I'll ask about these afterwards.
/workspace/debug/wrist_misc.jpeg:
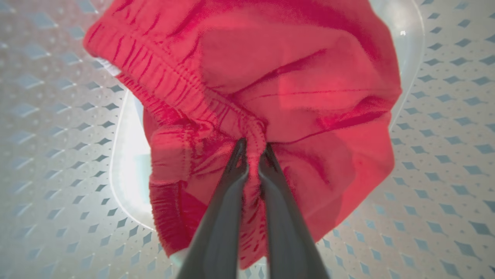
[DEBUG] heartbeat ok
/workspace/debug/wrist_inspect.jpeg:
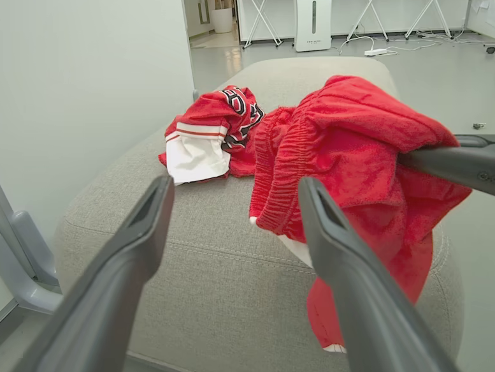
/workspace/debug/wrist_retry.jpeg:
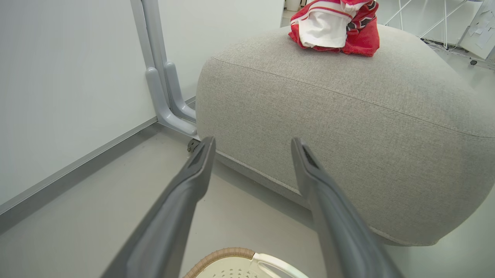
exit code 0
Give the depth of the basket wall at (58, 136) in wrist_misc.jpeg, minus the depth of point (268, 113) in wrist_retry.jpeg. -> -9.7 in
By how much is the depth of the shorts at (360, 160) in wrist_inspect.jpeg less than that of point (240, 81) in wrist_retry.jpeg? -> 6.6 in
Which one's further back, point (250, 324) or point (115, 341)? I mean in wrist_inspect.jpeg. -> Point (250, 324)
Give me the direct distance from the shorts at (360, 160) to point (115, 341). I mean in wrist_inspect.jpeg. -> Approx. 6.3 in
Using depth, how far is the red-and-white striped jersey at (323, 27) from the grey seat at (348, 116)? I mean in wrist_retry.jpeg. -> Approx. 6.7 in
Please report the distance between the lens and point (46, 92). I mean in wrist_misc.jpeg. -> Approx. 3.1 in
